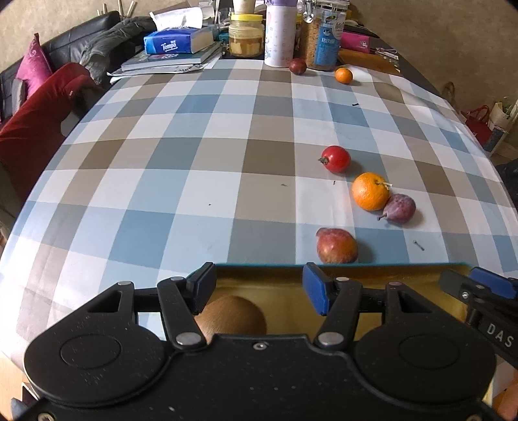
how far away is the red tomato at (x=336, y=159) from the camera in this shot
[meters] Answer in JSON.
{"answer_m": 0.266}
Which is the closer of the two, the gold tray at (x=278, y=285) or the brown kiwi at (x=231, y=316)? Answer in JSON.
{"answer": "brown kiwi"}
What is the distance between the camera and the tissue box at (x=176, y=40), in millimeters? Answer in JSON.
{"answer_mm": 455}
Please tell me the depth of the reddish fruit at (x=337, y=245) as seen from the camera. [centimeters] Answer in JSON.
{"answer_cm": 19.8}
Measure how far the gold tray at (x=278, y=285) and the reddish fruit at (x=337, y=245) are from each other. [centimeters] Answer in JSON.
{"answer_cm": 6.1}
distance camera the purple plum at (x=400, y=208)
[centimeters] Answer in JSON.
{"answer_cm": 22.4}
